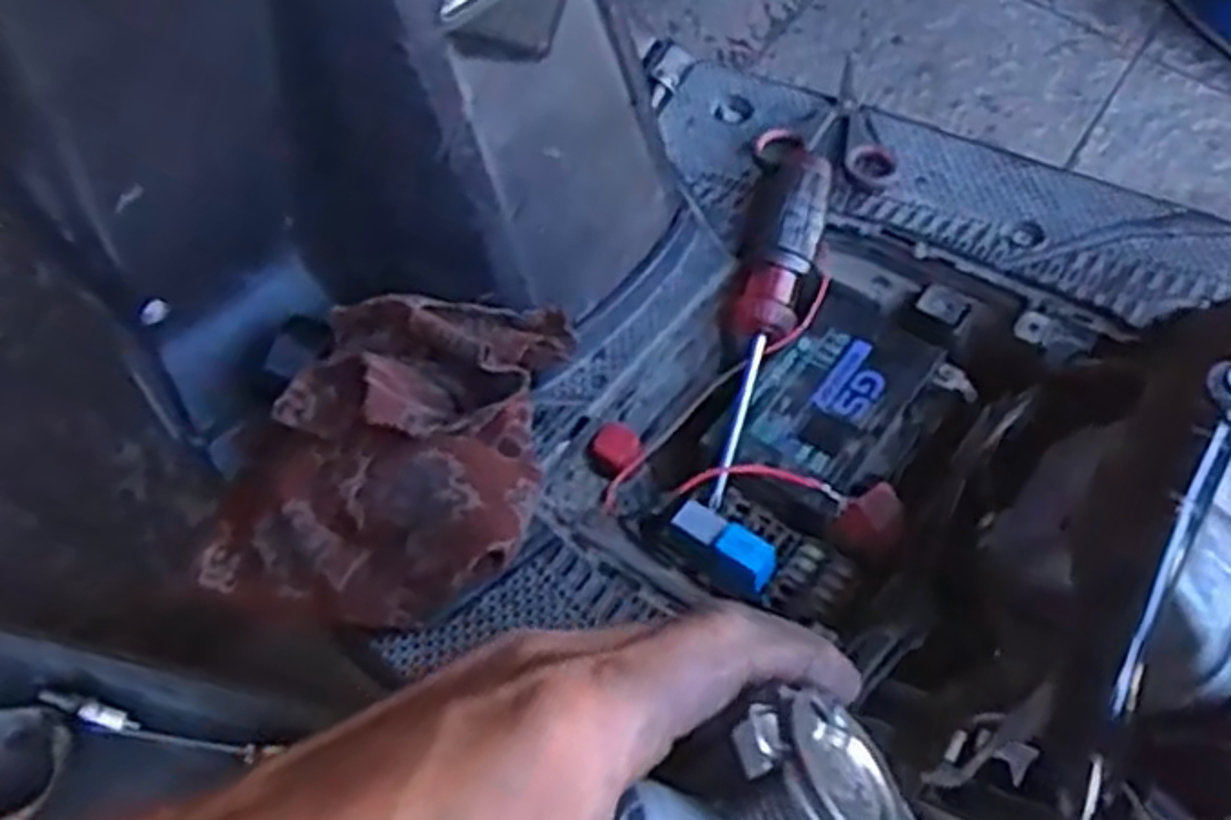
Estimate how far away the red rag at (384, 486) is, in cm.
44.9
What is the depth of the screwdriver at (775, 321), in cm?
54.2
